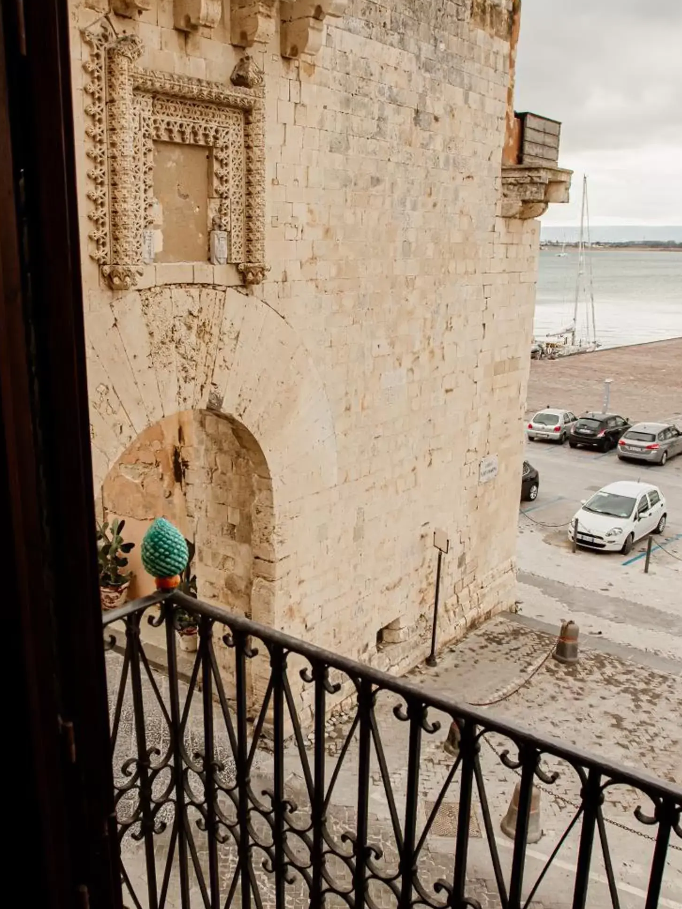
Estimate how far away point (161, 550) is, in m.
3.021
